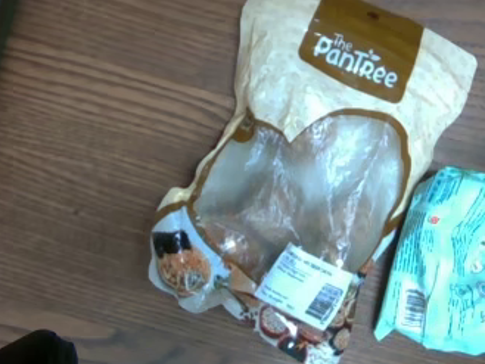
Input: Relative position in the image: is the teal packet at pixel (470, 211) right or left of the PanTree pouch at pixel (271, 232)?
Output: Right
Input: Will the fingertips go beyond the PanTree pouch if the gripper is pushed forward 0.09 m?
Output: No
